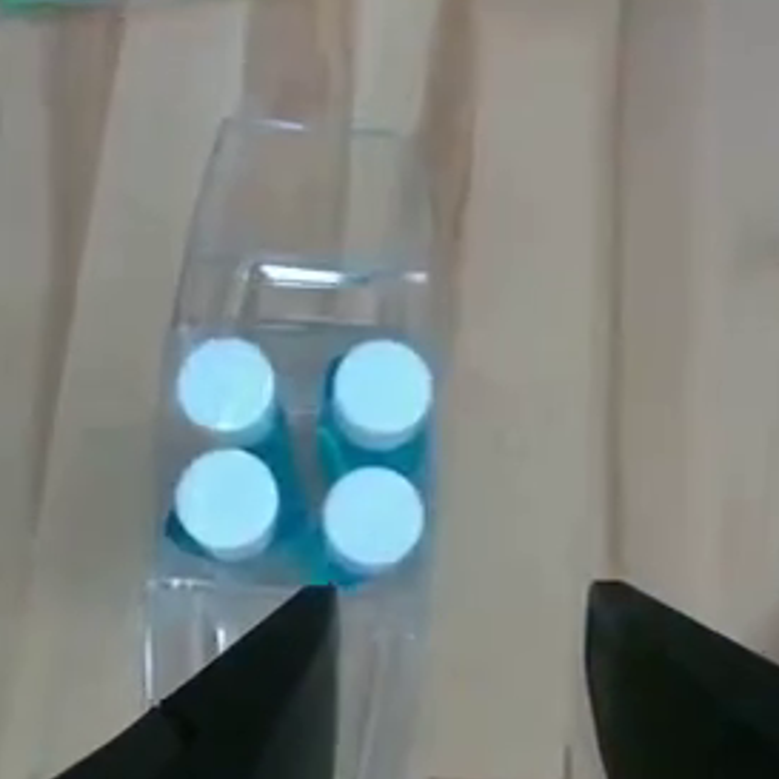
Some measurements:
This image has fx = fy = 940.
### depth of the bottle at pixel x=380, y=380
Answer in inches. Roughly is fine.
9 in

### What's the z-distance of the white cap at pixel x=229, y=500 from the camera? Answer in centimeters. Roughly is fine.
21 cm

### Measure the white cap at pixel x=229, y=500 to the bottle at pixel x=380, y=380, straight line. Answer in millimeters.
44 mm

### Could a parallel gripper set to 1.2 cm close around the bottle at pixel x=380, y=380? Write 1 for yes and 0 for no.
0

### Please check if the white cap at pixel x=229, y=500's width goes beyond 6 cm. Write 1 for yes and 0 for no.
0

